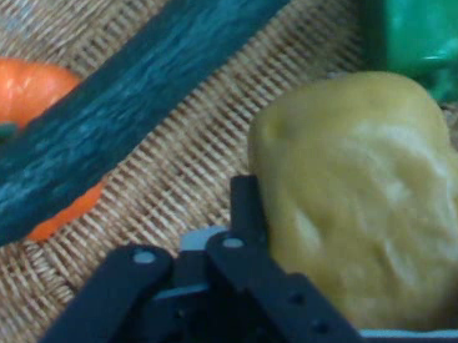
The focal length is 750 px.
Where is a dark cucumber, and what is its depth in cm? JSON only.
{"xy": [90, 131], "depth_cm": 29.1}
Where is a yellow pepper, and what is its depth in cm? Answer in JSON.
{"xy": [370, 196], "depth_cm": 14.8}
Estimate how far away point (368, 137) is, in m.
0.153
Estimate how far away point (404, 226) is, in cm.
14.5
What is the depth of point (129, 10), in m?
0.396
